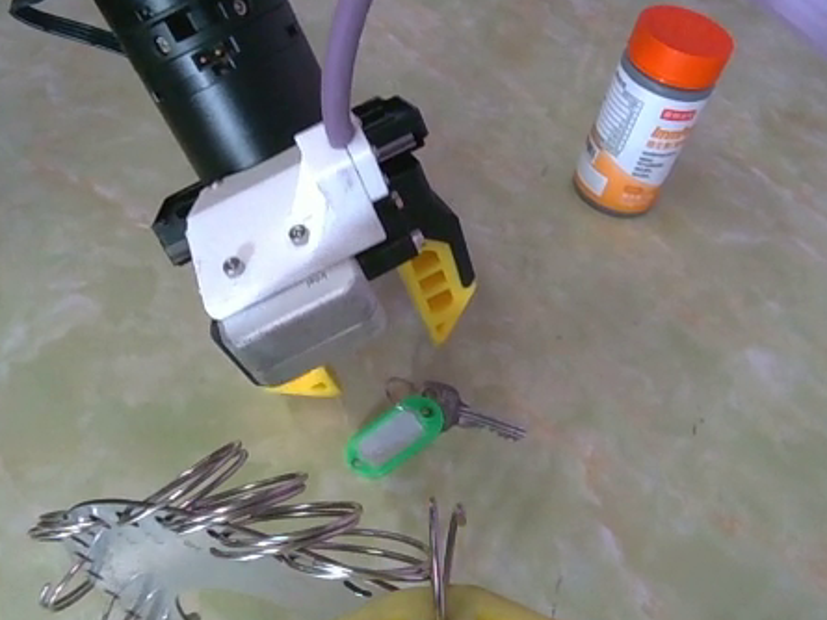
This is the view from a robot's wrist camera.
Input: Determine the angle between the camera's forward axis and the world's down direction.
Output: 42°
